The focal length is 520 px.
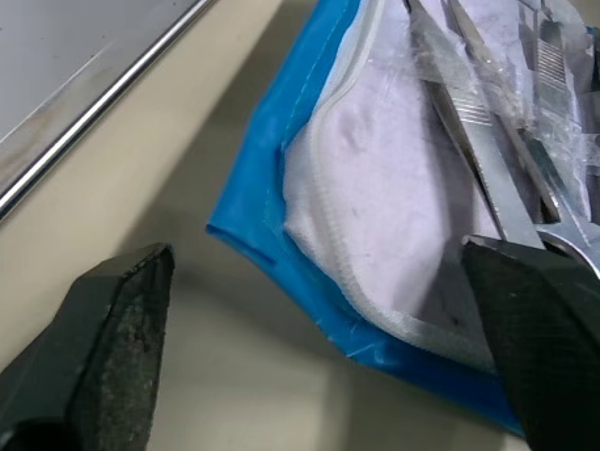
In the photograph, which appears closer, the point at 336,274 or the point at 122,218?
the point at 336,274

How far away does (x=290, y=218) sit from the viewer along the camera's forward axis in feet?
0.297

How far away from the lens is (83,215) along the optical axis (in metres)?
0.116

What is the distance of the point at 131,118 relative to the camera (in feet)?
0.458

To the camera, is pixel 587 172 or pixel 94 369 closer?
pixel 94 369

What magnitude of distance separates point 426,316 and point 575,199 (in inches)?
2.04

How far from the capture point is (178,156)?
13.3 cm

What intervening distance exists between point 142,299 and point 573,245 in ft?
0.287

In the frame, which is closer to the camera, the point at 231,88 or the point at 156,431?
the point at 156,431

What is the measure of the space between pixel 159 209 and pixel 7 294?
37mm

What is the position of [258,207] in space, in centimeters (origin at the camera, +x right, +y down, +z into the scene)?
(-0.7, -0.3, 8.9)

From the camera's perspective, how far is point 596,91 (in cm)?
15.3

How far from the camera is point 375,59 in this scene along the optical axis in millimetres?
126

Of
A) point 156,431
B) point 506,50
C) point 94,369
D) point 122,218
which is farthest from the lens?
point 506,50

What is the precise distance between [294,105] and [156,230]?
0.041m

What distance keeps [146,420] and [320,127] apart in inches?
2.37

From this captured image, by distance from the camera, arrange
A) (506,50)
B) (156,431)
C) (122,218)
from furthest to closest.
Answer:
(506,50) > (122,218) > (156,431)

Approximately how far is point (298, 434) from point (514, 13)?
0.153 meters

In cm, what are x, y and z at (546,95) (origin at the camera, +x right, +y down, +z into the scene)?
(6.8, -3.6, 14.4)

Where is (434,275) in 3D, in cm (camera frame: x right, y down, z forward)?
(2.6, 1.0, 10.2)

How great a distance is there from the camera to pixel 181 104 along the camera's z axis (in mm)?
147

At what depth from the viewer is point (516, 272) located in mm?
85

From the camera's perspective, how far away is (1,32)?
16.6cm
